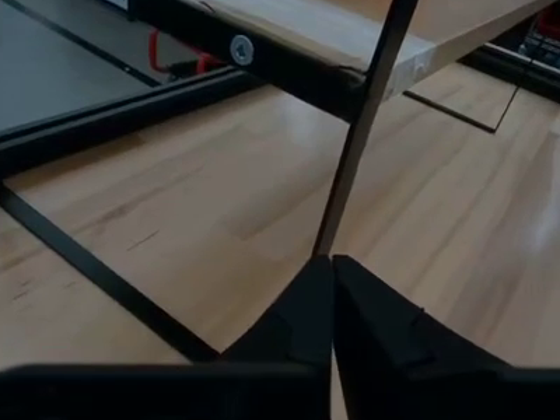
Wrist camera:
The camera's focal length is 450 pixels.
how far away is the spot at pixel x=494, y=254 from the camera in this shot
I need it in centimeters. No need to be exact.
30 cm
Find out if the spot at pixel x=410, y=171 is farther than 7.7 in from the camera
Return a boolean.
true
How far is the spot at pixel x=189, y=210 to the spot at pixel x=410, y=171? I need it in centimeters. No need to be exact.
19 cm
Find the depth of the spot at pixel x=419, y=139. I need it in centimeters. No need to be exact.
42 cm
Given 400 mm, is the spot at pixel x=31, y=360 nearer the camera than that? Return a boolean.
true
